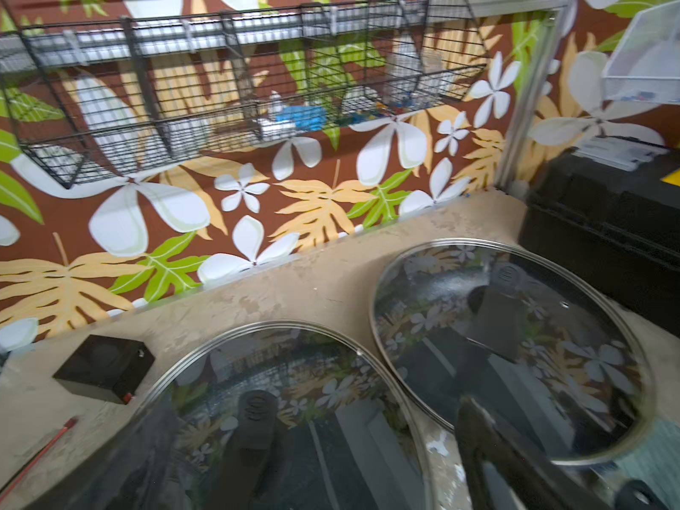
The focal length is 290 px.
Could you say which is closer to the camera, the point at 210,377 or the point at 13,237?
the point at 210,377

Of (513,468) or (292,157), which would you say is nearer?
(513,468)

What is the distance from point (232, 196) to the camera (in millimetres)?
526

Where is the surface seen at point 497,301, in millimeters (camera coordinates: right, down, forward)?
(156, 43, 300)

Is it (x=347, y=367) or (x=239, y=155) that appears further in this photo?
(x=239, y=155)

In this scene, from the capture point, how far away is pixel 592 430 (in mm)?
308

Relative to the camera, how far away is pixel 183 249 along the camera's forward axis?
0.535m

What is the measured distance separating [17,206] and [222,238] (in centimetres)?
29.6

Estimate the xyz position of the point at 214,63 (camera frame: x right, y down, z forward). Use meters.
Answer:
(-0.184, -0.262, 0.401)

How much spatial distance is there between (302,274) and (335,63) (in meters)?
0.363

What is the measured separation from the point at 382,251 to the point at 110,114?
518 mm

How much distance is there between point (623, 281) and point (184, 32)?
0.736m

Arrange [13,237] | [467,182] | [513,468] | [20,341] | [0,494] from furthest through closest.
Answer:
1. [467,182]
2. [20,341]
3. [13,237]
4. [0,494]
5. [513,468]

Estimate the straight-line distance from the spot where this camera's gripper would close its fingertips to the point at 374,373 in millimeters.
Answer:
254

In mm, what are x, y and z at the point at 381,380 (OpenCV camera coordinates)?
(45, 132, 327)

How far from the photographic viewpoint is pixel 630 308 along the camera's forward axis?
505 millimetres

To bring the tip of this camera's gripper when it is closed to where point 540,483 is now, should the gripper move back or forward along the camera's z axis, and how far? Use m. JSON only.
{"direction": "back", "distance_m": 0.028}

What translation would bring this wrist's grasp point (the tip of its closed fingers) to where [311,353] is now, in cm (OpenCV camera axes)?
(-3.1, 7.1, 27.9)

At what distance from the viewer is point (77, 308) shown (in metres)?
0.496

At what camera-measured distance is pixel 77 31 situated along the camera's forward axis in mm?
306

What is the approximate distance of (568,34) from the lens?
2.121ft

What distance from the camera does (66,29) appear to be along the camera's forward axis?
0.304 metres

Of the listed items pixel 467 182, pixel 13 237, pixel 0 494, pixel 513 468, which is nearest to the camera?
pixel 513 468

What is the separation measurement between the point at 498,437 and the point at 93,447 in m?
0.487

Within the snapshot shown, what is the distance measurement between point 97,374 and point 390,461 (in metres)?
0.395

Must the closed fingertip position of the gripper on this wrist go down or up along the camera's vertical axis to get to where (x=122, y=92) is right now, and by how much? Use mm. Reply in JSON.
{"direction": "up", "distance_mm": 260}

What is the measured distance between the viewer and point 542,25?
2.140 ft
